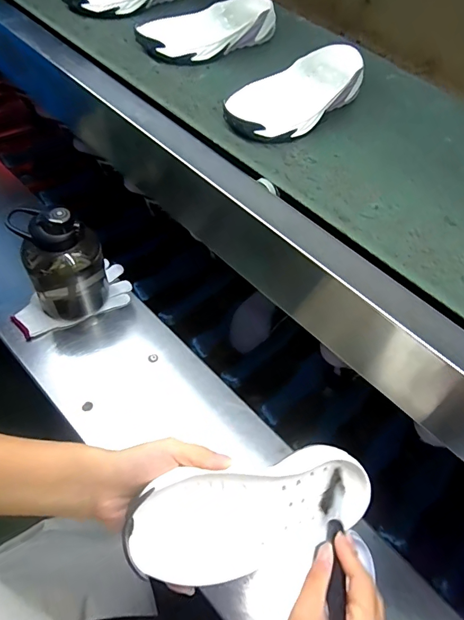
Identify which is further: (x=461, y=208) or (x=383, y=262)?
(x=461, y=208)

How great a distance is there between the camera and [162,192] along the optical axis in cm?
76.6

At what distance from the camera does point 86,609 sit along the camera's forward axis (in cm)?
38.5

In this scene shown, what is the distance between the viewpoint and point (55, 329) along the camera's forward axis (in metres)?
0.681

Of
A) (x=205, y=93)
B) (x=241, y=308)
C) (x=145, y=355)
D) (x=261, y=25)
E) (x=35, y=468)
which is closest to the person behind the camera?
(x=35, y=468)

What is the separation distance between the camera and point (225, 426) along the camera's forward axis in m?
0.652

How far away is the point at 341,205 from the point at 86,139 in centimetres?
57.0

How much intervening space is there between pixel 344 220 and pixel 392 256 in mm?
57

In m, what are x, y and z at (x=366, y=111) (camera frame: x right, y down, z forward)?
(0.165, -0.243, 0.489)

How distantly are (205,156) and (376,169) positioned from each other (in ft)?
0.611

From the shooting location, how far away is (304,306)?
0.807m

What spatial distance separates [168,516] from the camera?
323 millimetres

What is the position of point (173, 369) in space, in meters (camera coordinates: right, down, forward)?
(-0.097, 0.098, 0.689)

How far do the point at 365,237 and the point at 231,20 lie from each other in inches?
13.31

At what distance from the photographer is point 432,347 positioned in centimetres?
32.5

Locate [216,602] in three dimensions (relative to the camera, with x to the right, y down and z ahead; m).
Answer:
(-0.018, 0.364, 0.525)

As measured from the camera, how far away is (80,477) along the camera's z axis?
32.0 cm

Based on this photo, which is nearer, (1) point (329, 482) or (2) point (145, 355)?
(1) point (329, 482)

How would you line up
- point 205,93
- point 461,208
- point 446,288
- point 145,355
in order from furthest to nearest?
point 145,355
point 205,93
point 461,208
point 446,288

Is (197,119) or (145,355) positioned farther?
(145,355)

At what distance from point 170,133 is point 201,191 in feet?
1.083

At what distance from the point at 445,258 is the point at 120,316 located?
0.521 meters

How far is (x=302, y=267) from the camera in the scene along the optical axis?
0.775 metres
